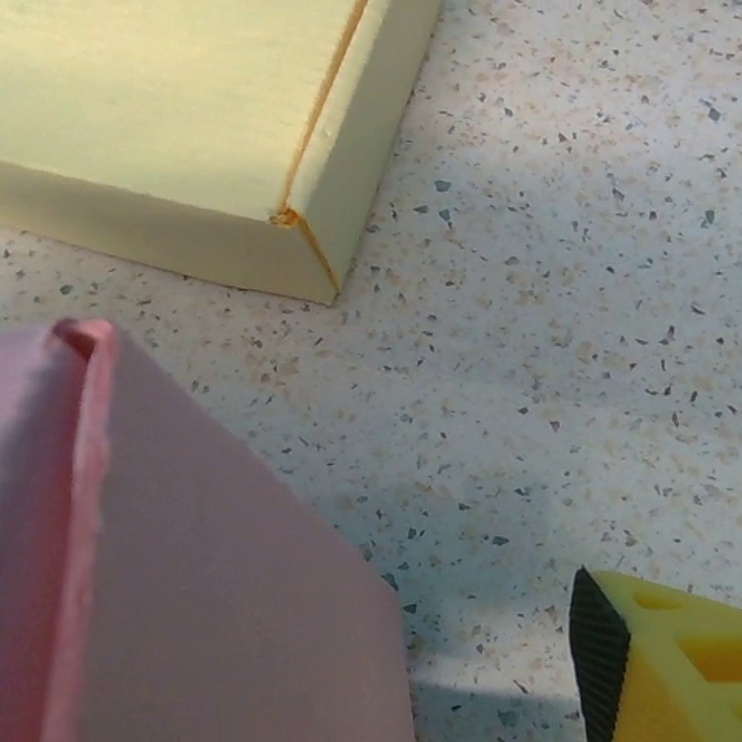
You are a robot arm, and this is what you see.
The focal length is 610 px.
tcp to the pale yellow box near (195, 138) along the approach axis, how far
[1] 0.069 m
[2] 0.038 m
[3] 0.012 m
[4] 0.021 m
[1]
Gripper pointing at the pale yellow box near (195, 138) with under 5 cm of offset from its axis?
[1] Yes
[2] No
[2]
